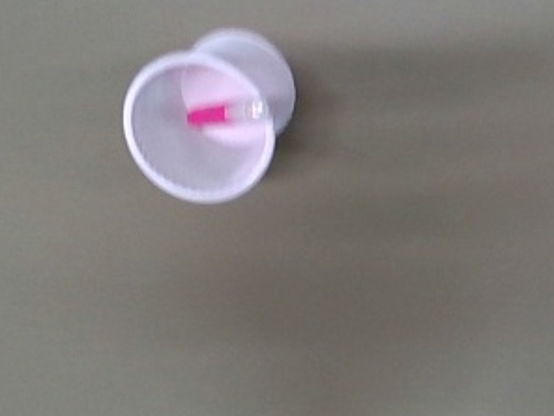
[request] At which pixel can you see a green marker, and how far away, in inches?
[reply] I'd need a view that shows the green marker, and this one doesn't.
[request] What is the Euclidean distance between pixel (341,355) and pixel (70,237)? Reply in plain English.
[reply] Between pixel (341,355) and pixel (70,237), the distance is 9.3 inches.
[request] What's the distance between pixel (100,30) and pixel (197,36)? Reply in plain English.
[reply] The 3D distance between pixel (100,30) and pixel (197,36) comes to 2.7 inches.
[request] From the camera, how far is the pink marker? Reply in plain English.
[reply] The depth of the pink marker is 20.8 inches.
